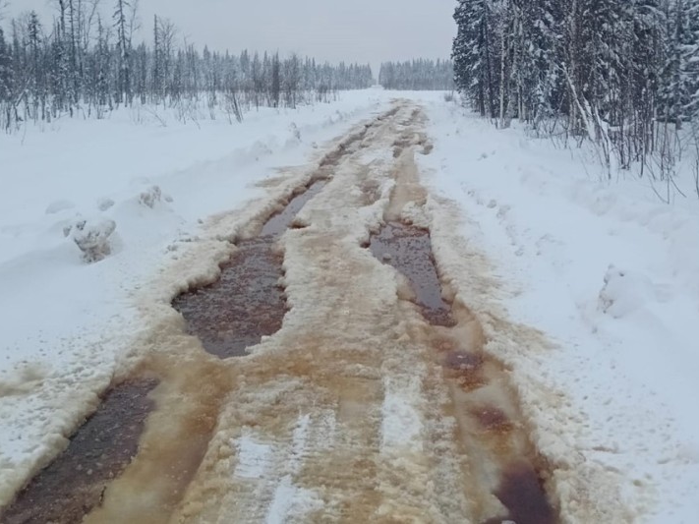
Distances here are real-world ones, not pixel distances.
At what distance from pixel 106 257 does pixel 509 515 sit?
586cm

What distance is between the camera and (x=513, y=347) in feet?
17.1

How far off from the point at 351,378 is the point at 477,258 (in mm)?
3675

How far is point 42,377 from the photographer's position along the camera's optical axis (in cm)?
455

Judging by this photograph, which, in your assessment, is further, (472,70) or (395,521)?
(472,70)

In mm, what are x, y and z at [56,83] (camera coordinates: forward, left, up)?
(31572, 15741, 9615)

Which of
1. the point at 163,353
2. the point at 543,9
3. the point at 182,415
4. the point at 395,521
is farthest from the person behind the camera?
the point at 543,9

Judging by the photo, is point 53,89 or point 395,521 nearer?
point 395,521

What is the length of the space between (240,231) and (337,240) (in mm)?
1580

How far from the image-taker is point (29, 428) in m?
3.90

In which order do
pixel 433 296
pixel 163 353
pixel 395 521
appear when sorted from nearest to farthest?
pixel 395 521, pixel 163 353, pixel 433 296

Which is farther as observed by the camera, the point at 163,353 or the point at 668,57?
the point at 668,57

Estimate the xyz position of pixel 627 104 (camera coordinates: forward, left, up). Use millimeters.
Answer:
(13082, -6037, 3417)

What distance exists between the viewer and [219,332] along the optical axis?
574 centimetres

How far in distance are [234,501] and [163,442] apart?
2.95 ft

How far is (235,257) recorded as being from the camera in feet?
26.3

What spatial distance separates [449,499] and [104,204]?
7258 mm

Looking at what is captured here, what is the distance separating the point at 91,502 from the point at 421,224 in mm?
7170

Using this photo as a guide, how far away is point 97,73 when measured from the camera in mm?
43471

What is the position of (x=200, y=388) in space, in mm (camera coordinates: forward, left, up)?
(4593, 1161, -985)

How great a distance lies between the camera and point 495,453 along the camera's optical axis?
3870 mm

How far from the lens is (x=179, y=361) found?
5.02m

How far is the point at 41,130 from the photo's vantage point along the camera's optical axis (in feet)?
64.6
